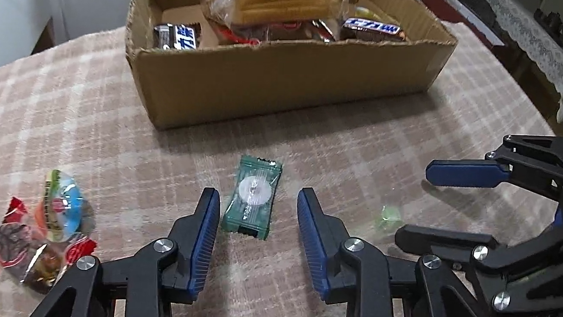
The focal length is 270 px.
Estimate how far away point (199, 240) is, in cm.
8.6
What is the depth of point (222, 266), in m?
0.119
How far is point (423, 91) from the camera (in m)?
0.221
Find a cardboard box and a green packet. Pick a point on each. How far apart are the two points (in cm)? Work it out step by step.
Cardboard box: pixel (212, 82), depth ≈ 13.8 cm
Green packet: pixel (248, 212), depth ≈ 13.5 cm
Offset in the image plane ≈ 7.1 cm
Depth offset = 13.8 − 13.5 = 0.3 cm
Total distance = √(offset in the image plane² + depth offset²) = √(7.1² + 0.3²) = 7.1 cm
